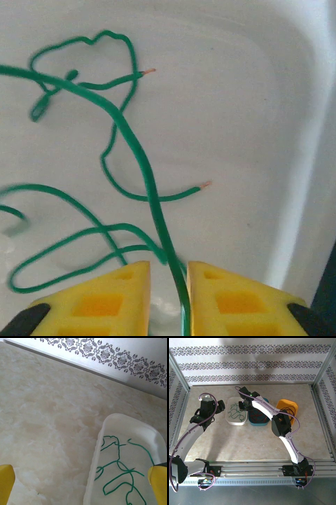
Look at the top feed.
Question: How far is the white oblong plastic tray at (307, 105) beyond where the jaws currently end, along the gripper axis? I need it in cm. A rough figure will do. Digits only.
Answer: 5

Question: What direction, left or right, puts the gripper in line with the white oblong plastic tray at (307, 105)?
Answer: right

